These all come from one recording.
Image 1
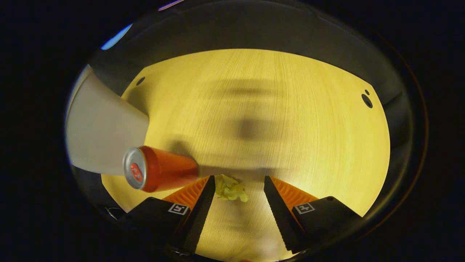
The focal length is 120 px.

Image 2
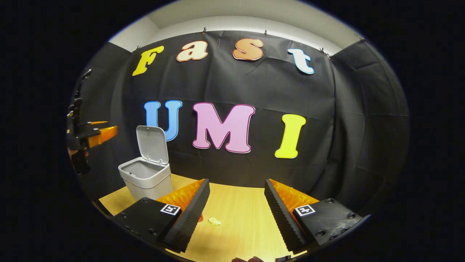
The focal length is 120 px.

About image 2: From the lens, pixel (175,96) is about 65.2cm away.
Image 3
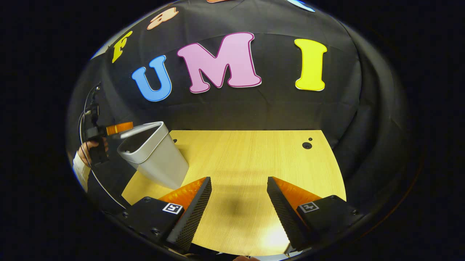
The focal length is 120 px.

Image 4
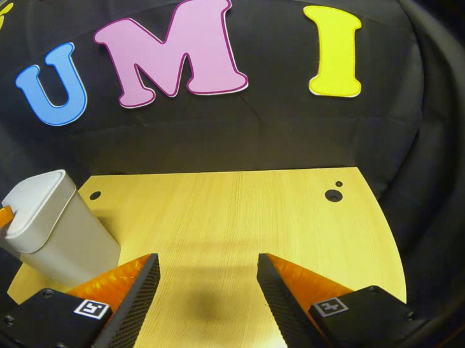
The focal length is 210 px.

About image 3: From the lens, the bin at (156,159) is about 34.8cm away.
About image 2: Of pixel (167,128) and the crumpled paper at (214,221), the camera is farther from pixel (167,128).
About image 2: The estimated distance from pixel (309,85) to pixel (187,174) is 115.4cm.
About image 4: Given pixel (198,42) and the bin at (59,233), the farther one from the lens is pixel (198,42).
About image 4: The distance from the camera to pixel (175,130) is 58.6cm.
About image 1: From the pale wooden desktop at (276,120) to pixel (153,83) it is 41.2cm.
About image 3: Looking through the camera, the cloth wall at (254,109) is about 59.1cm away.
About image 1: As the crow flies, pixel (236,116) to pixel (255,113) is 3.7cm.
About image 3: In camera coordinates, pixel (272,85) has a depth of 46.3cm.
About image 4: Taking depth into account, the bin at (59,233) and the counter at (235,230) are 41.5cm apart.
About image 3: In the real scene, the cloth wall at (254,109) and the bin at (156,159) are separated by 52.7cm, point to point.
